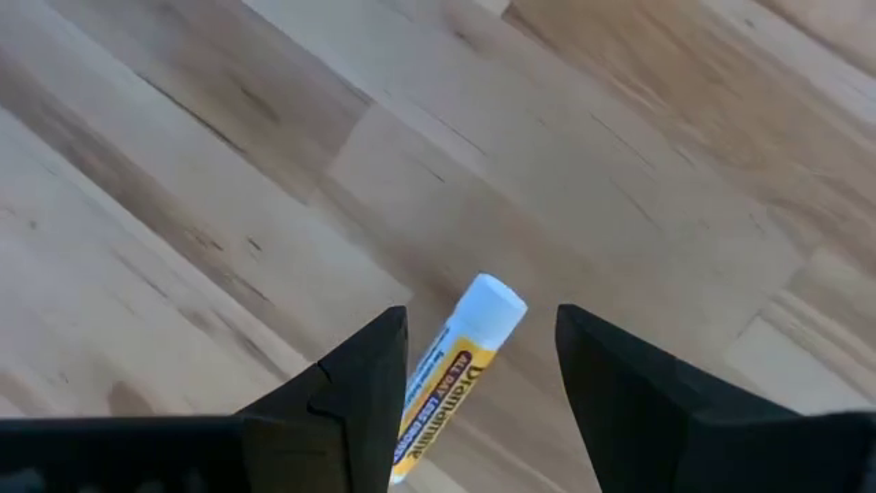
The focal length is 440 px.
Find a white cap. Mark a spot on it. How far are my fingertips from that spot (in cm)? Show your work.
Where the fingertips would meet: at (489, 322), depth ≈ 10.9 cm
White cap: at (490, 307), depth ≈ 13.5 cm
Ahead = object depth − fingertip depth = 13.5 − 10.9 = 2.6 cm
Right of the fingertips ≈ 0.3 cm
Down from the fingertips ≈ 0.0 cm
Distance = √(ahead² + right² + down²) = √(2.6² + 0.3² + 0.0²) = 2.6 cm
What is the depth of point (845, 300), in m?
0.133
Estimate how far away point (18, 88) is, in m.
0.169
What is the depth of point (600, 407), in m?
0.083
